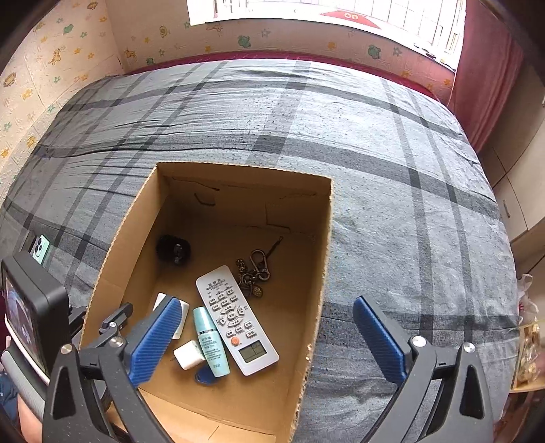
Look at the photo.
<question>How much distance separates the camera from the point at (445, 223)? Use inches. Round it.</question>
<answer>Depth: 12 inches.</answer>
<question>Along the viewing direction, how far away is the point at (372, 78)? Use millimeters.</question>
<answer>About 543 millimeters from the camera.</answer>
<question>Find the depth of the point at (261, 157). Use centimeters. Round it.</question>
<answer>Its depth is about 37 centimeters.</answer>
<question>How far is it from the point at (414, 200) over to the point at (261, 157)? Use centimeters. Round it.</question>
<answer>It comes to 31 centimeters.</answer>
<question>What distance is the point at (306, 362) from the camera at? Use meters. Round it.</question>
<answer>Depth: 0.13 meters.</answer>
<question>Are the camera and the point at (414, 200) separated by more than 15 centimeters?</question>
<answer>yep</answer>
